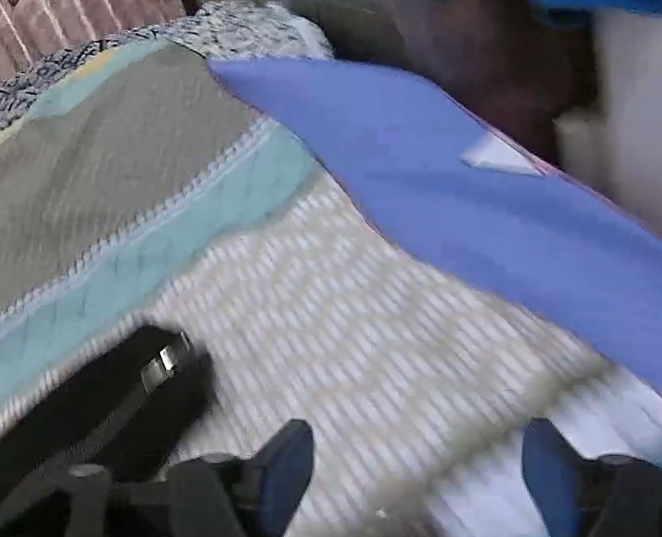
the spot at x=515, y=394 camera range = 253 mm.
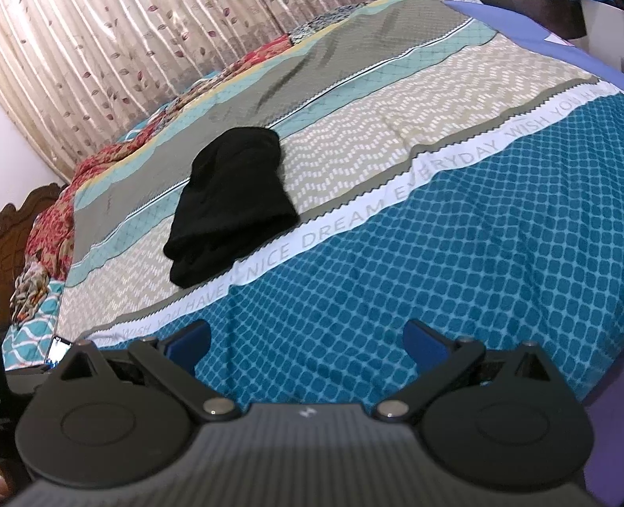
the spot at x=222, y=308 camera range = 306 mm.
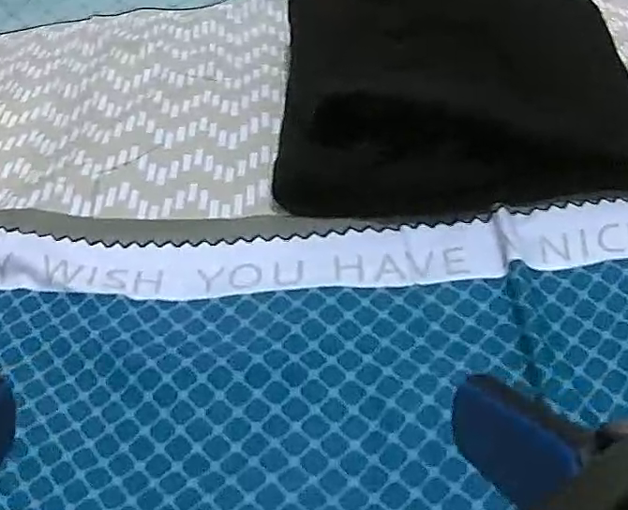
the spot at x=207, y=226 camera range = 360 mm.
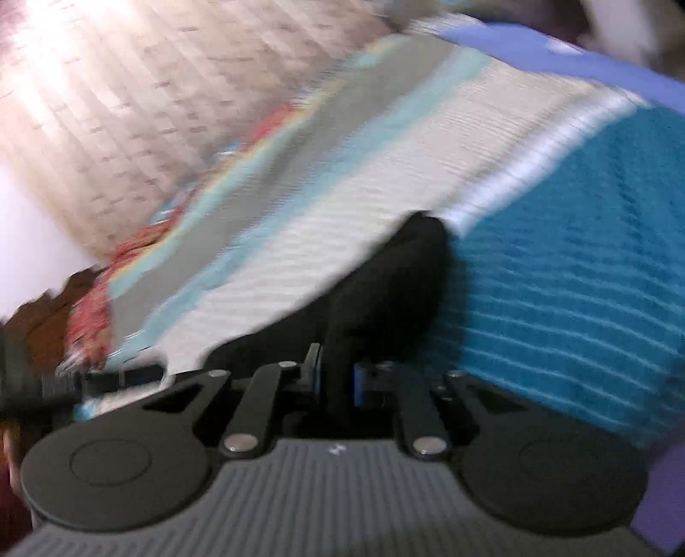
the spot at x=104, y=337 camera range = 902 mm.
